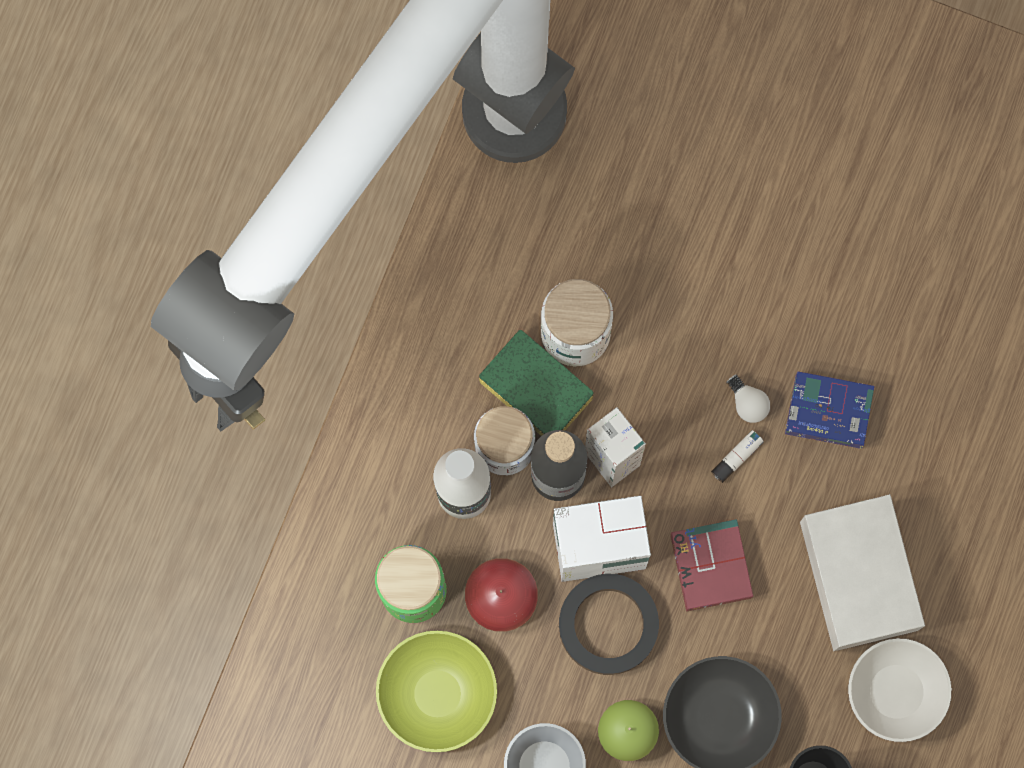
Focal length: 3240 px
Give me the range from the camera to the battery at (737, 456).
3.58 m

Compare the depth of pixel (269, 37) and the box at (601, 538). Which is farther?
pixel (269, 37)

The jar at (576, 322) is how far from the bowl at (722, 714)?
0.46 m

